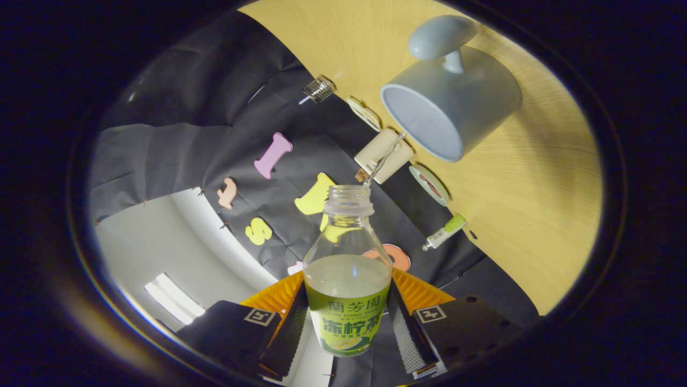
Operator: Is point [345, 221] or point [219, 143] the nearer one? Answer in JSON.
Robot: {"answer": "point [345, 221]"}
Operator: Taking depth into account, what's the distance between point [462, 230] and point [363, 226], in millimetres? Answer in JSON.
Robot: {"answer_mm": 830}
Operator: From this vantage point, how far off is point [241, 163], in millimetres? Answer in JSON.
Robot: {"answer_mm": 924}
